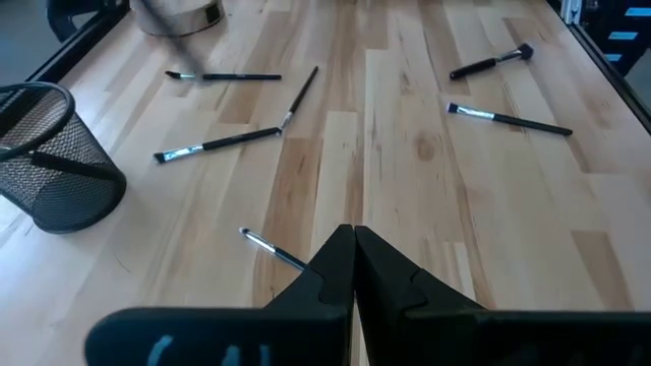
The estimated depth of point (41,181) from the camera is 254 millimetres.
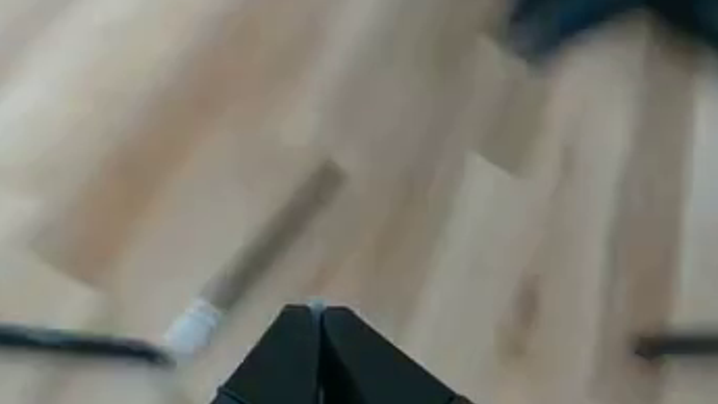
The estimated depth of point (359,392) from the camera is 78 millimetres.
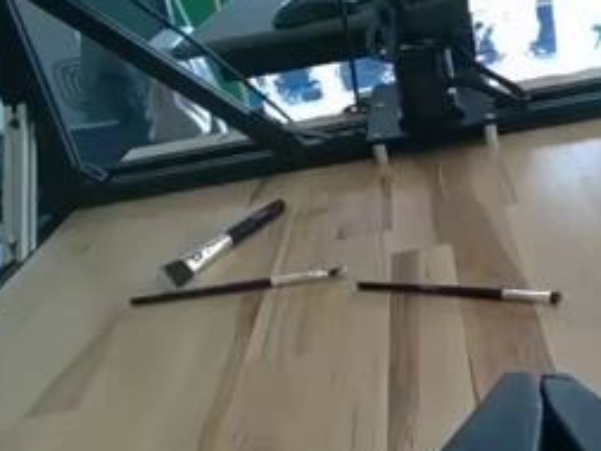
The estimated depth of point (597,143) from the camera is 654 millimetres.
